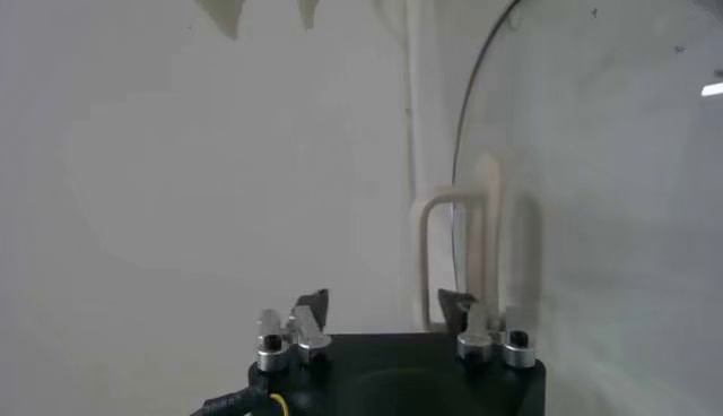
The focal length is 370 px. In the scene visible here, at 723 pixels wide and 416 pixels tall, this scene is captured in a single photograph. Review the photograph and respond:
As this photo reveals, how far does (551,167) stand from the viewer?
0.201 meters

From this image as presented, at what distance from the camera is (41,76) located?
525 millimetres

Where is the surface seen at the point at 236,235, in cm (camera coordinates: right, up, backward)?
(-19.6, -3.7, -56.5)

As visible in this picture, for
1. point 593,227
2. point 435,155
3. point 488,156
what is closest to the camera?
point 593,227

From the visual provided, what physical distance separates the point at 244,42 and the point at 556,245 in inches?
20.33

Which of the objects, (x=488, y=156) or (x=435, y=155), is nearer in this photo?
(x=488, y=156)

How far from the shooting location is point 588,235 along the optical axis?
17.4 centimetres

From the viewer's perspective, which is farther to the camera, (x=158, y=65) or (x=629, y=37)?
(x=158, y=65)

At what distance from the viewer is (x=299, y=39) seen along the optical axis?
0.547m

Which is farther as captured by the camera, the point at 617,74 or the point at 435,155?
the point at 435,155

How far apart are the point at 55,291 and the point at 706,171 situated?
73.6 cm

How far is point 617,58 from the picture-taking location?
0.150 m

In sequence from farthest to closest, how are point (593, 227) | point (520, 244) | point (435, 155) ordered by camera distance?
1. point (435, 155)
2. point (520, 244)
3. point (593, 227)

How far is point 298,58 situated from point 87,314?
50.4cm

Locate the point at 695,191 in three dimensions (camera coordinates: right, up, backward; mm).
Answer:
(109, 7, -121)

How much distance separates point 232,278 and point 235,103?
10.41 inches

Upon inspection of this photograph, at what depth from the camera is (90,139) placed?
53.9cm

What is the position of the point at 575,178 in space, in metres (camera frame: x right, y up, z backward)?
(0.103, 0.016, -0.180)

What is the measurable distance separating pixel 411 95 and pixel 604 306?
0.443 metres

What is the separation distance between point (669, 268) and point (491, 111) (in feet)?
0.561

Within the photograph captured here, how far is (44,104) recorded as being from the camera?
1.734 feet

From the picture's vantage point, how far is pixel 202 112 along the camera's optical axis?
1.794ft

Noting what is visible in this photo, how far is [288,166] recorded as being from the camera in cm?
56.1
